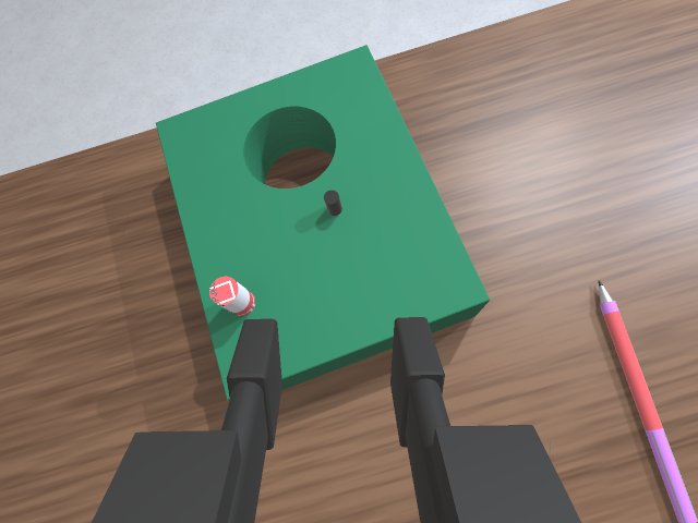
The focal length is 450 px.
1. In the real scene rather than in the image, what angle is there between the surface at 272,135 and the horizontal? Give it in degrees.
90 degrees
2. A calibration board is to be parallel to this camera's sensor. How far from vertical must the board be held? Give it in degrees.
71 degrees
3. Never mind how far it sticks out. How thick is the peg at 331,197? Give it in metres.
0.008 meters
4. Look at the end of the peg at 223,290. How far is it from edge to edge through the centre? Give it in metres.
0.014 meters
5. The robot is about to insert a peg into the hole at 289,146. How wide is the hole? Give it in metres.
0.053 meters
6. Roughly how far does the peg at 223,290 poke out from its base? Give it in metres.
0.026 meters
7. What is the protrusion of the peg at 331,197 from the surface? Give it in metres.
0.015 meters
